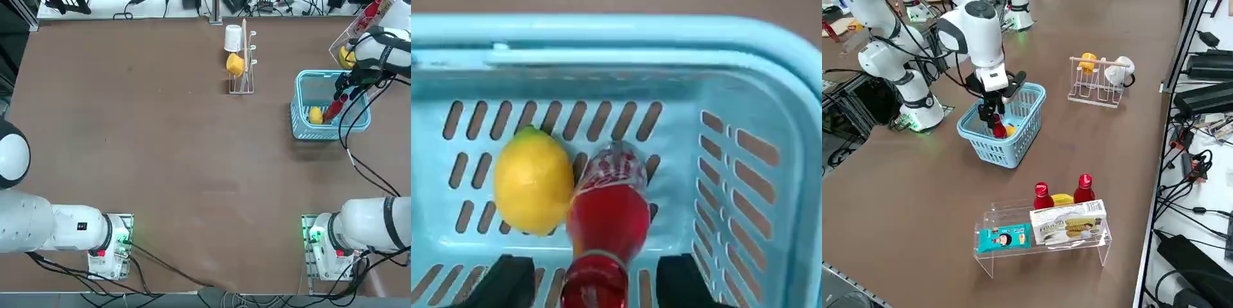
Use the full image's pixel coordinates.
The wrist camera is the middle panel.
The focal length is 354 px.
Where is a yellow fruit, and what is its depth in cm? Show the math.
Pixel: (534, 181)
Opposite edges: (522, 231), (544, 132)
Span in pixels = sqrt((544 - 522)^2 + (231 - 132)^2) = 101 px
Real span ≈ 8.2 cm
Depth = focal length * real span / span in pixels = 354 * 8.2 / 101 = 28.7 cm
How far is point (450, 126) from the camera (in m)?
0.315
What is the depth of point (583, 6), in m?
0.287
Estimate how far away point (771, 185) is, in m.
0.175
